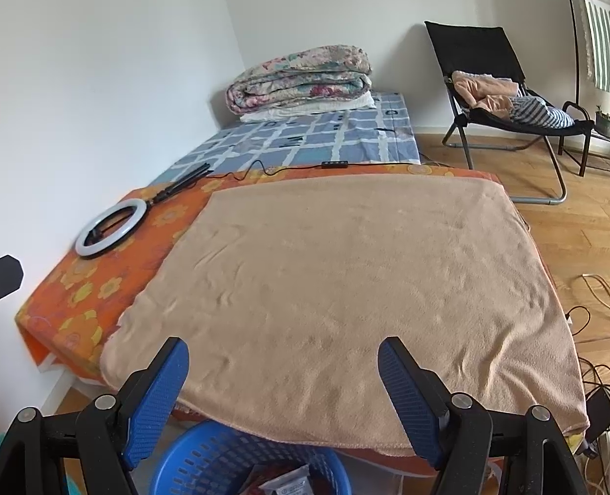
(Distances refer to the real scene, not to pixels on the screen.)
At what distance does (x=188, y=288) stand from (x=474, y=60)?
1.69 metres

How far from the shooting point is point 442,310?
1.116 feet

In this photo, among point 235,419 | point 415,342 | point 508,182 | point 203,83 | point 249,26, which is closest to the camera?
point 235,419

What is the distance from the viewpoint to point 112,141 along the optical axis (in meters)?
0.86

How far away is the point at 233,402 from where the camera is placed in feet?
0.95

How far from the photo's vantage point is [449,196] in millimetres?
532

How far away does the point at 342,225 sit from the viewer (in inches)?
20.17

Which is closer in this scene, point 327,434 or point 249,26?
point 327,434

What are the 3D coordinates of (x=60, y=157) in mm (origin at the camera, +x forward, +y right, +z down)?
(664, -740, -291)

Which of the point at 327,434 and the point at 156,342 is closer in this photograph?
the point at 327,434

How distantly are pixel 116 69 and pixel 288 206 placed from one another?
916mm

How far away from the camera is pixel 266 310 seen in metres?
0.39

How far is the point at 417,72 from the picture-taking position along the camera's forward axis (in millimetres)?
1503

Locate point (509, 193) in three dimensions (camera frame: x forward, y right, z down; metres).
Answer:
(1.061, 0.879, -0.238)

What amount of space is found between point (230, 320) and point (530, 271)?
444 mm

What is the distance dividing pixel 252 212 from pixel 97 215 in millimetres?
626

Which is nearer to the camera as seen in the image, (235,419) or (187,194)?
(235,419)

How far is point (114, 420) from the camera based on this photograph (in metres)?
0.06

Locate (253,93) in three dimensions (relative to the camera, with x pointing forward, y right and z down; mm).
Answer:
(1339, -242, -769)

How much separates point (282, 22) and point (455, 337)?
195.7 cm

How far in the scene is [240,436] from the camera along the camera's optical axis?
0.35 metres

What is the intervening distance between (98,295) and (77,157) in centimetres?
54.4

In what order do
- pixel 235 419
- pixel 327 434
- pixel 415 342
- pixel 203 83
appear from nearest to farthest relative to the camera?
pixel 327 434 → pixel 235 419 → pixel 415 342 → pixel 203 83
